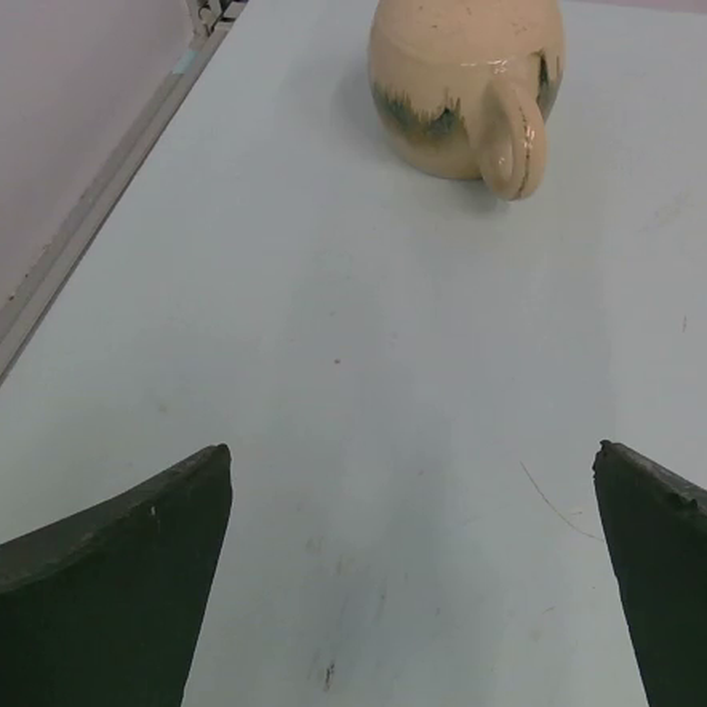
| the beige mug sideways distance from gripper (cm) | right by 2 |
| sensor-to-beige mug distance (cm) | 29 |
